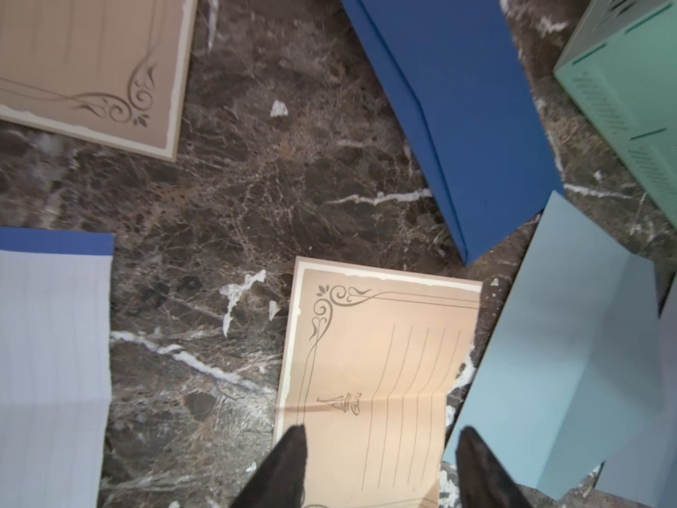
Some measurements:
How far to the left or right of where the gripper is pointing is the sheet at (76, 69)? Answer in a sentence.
Measured sideways from the fingers, the position of the sheet at (76, 69) is 0.148 m left.
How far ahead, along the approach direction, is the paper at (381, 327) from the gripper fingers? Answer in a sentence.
The along-axis distance from the fingertips to the paper at (381, 327) works out to 0.098 m.
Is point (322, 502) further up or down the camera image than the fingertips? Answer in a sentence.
In the camera image, point (322, 502) appears further down.
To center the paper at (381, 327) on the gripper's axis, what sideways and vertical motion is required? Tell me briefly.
It's 0.001 m left and 0.031 m down.
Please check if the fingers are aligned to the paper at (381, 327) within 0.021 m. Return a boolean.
false
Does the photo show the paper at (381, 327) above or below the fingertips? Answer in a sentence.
In the photo, the paper at (381, 327) is above the fingertips.
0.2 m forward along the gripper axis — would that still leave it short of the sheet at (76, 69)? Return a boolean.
false
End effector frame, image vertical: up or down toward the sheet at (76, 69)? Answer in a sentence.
In the camera picture, the jaws need to travel toward the sheet at (76, 69) by going up.
